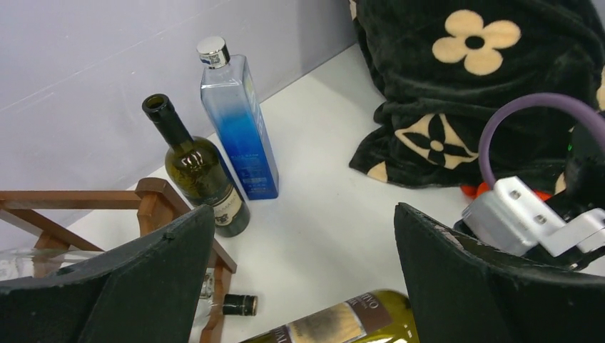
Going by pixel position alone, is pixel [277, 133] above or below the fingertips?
above
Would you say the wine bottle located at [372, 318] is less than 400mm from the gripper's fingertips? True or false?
true
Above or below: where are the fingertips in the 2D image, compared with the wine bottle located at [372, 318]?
above
